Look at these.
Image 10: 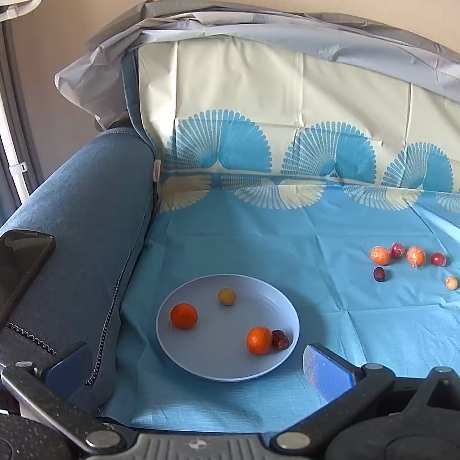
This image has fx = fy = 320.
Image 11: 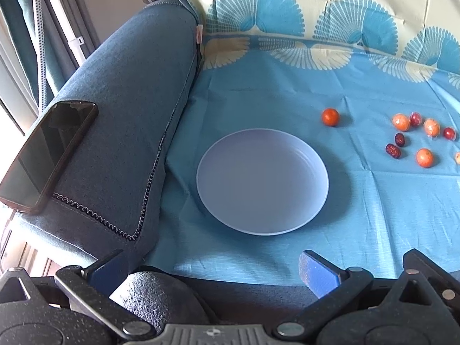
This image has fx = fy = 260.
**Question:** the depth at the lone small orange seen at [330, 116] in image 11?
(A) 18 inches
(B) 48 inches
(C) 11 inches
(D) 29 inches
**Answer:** A

